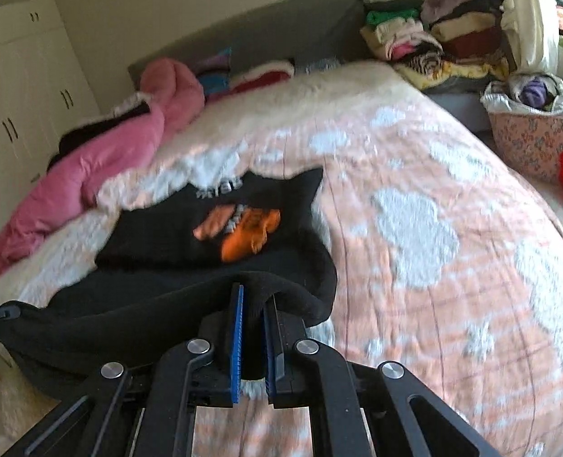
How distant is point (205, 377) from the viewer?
65 mm

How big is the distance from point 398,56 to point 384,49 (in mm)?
96

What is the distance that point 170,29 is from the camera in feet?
6.100

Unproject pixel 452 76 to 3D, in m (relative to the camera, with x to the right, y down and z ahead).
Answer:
(0.979, -0.824, 1.154)

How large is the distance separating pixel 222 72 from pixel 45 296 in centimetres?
185.2

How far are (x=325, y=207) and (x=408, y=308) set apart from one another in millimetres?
193

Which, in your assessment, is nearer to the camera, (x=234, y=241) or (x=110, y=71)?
(x=234, y=241)

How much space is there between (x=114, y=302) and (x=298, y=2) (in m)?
2.189

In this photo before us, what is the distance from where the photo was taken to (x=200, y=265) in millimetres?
335

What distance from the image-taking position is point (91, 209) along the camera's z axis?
70.4 centimetres

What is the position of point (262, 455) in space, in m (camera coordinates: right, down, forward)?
(-0.008, 0.166, 0.152)

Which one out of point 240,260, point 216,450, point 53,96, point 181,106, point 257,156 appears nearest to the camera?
point 216,450

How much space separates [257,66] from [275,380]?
2134 millimetres

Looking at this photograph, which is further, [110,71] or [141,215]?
[110,71]

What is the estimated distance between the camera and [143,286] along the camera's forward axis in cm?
32.9

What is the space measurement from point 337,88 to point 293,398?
1.197 m

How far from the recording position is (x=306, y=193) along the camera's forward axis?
15.07 inches

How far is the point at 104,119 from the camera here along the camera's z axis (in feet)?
3.062

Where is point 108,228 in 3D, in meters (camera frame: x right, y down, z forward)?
(-0.384, 0.002, 0.534)

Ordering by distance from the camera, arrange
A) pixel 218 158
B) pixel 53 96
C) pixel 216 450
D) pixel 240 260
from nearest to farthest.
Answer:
1. pixel 216 450
2. pixel 240 260
3. pixel 218 158
4. pixel 53 96

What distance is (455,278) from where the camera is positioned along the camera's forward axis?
8.95 inches

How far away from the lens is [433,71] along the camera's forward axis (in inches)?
46.25

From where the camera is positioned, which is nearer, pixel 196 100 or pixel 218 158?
pixel 218 158
